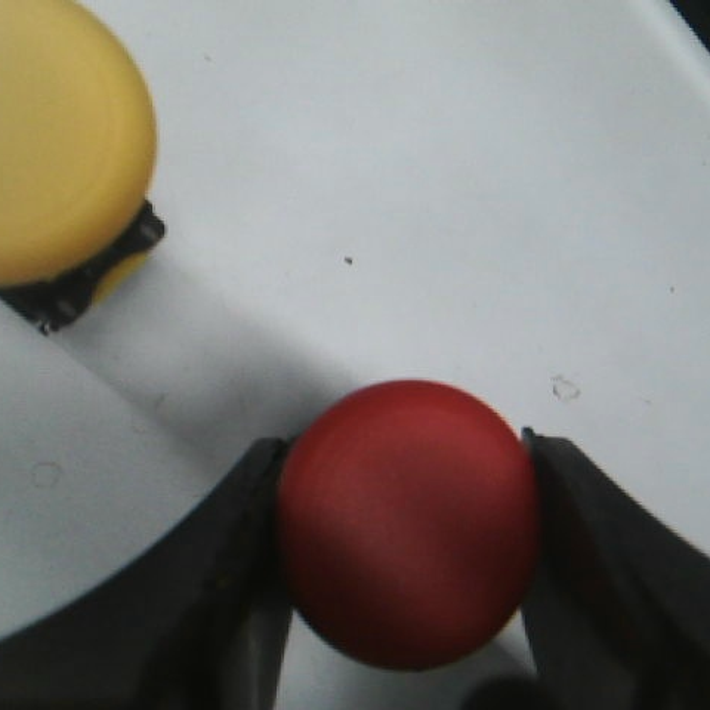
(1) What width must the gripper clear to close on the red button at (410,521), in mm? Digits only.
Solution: 37
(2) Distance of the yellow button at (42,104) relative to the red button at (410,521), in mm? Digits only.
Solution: 70
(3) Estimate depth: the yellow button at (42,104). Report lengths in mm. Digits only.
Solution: 85
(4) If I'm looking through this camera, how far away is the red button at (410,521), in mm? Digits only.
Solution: 101
